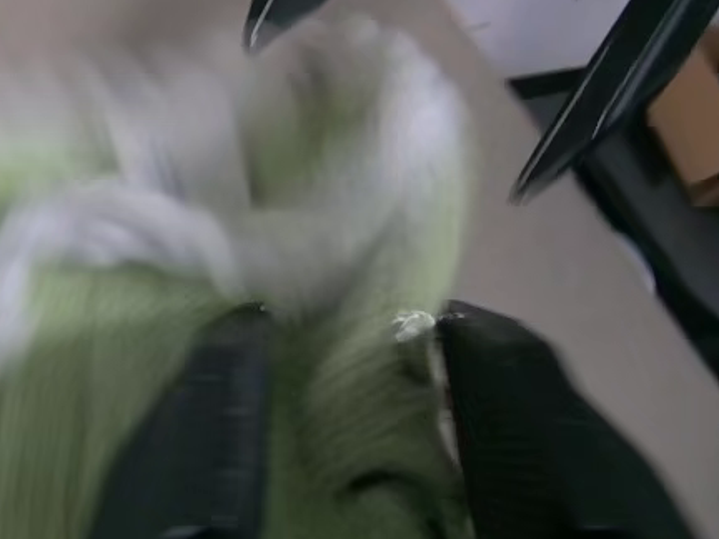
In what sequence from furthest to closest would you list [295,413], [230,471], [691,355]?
[691,355], [295,413], [230,471]

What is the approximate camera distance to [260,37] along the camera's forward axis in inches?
5.23

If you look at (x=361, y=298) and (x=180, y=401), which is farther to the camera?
(x=361, y=298)

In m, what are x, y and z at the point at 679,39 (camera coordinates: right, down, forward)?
(0.060, -0.044, 0.129)

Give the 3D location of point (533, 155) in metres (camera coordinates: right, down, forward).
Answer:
(0.032, -0.021, 0.124)

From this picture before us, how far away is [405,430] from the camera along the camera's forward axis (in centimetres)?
9.1

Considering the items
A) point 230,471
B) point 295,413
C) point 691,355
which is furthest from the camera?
point 691,355

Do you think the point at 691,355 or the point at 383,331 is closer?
the point at 383,331

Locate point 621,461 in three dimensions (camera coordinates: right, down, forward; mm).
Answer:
(27, 20, 72)

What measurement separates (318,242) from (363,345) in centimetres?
1.9

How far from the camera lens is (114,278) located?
0.11 m

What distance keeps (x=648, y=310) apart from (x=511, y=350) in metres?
0.18

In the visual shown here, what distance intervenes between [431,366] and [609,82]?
69mm

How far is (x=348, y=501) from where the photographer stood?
0.09m

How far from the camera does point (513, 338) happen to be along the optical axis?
0.09m

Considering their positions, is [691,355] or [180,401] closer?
[180,401]

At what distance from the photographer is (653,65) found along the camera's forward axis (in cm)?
12.7

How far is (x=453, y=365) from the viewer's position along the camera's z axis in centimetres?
9.0

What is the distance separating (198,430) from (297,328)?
3.4 centimetres

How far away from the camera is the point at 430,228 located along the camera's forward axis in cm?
10.8

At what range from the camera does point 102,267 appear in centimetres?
10.9

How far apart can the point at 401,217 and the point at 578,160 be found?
0.127 feet
